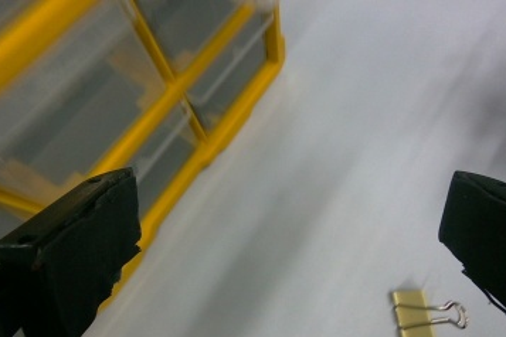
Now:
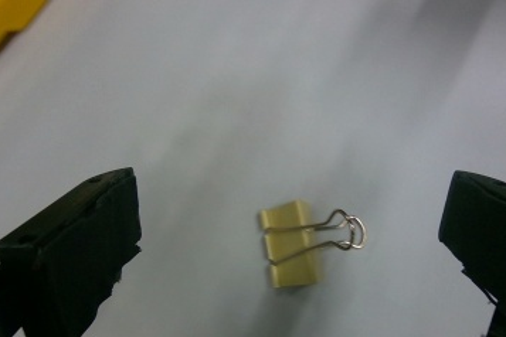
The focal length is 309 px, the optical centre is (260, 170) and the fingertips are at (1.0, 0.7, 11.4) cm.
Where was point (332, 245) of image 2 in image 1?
[450, 324]
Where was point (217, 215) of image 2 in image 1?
[361, 290]
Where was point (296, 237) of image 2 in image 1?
[421, 313]
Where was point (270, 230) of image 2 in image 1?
[399, 305]
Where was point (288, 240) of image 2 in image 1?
[414, 314]
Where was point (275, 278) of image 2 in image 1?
out of view
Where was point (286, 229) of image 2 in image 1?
[412, 306]
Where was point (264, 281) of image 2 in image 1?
out of view
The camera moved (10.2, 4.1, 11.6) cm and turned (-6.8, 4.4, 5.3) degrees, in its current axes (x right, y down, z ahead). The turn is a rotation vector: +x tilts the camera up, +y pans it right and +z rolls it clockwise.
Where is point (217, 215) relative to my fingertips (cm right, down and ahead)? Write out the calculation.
In image 1: (361, 290)
Lens distortion: small
With the camera's turn undone = (361, 290) rotated by (6.8, -4.4, -5.3) degrees = (341, 239)
Shift in x = 341 - 217 = 124 px
Pixels from centre = 341 - 260 = 81 px
Depth = (focal length * move right - pixels from centre * move ahead) / shift = (309 * 10.2 - 81 * 11.6) / 124 = (3151.8 - 939.6) / 124 = 2212.2 / 124 = 17.8 cm
Right of the camera = (x - centre x) * depth / focal length = (217 - 260) * 17.8 / 309 = -2.5 cm
Down from the camera = (y - centre y) * depth / focal length = (215 - 170) * 17.8 / 309 = 2.6 cm
Offset = (right, down, depth) - fingertips = (-2.5, 2.6, 17.8) - (1.0, 0.7, 11.4) = (-3.5, 1.9, 6.4) cm
Between the fingers? no
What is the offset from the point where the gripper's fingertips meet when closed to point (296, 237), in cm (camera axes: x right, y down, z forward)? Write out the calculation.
In image 1: (421, 313)
Lens distortion: small
With the camera's turn undone = (421, 313) rotated by (6.8, -4.4, -5.3) degrees = (396, 253)
Shift in x = 396 - 296 = 100 px
Pixels from centre = 396 - 260 = 136 px
Depth = (focal length * move right - pixels from centre * move ahead) / shift = (309 * 10.2 - 136 * 11.6) / 100 = (3151.8 - 1577.6) / 100 = 1574.2 / 100 = 15.7 cm
Right of the camera = (x - centre x) * depth / focal length = (296 - 260) * 15.7 / 309 = 1.8 cm
Down from the camera = (y - centre y) * depth / focal length = (237 - 170) * 15.7 / 309 = 3.4 cm
Offset = (right, down, depth) - fingertips = (1.8, 3.4, 15.7) - (1.0, 0.7, 11.4) = (0.8, 2.7, 4.3) cm
Between the fingers? no
